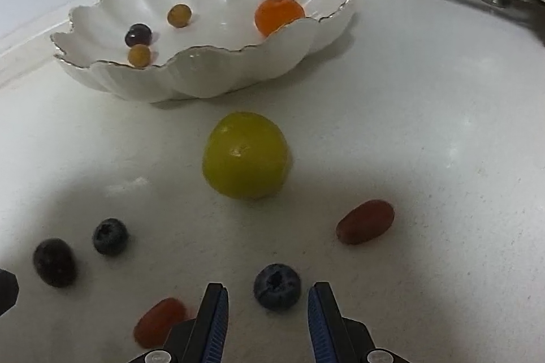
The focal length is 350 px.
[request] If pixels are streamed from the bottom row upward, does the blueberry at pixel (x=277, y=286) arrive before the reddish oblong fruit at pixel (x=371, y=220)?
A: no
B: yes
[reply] B
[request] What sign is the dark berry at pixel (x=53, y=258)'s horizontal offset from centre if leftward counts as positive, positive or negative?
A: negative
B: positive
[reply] B
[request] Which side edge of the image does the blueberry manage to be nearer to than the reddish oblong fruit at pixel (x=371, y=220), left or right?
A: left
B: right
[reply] A
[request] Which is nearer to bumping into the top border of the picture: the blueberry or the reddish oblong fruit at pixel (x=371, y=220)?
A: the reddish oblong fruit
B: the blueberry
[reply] A
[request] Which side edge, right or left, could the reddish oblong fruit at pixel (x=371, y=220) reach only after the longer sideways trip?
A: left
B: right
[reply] A
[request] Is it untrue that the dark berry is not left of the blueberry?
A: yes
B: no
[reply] A
